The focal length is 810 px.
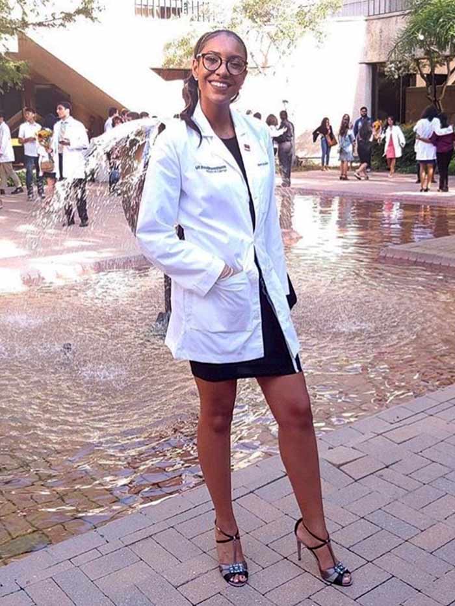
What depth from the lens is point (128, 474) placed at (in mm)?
4289

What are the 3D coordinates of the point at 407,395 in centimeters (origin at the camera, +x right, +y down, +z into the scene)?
(120, 61, 542)

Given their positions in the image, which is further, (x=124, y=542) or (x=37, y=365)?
(x=37, y=365)

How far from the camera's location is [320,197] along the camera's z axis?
17.7 m

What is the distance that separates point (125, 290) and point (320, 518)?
18.8ft

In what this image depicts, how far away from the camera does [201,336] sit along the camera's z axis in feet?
9.55

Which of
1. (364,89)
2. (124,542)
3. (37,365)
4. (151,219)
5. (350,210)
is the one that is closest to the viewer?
(151,219)

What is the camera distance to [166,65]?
2642cm

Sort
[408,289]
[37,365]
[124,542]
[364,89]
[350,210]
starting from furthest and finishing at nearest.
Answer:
[364,89] → [350,210] → [408,289] → [37,365] → [124,542]

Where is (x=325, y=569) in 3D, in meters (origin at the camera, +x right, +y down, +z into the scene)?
(0.37, 1.00, 3.05)

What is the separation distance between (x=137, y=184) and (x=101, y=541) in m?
3.62

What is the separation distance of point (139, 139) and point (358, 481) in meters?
3.72

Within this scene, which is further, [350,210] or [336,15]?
[336,15]

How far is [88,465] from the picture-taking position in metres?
4.40

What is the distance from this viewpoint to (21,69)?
1695cm

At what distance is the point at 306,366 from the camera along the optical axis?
236 inches

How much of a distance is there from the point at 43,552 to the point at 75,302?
4.86m

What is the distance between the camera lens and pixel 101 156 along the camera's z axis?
8.82 m

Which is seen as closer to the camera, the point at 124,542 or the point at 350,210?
the point at 124,542

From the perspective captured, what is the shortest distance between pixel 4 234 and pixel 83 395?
717 centimetres

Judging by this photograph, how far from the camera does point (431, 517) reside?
3.53m

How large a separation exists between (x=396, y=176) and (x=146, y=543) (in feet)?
64.6

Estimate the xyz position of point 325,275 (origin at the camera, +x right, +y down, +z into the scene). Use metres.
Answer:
(1.11, -0.31, 9.13)
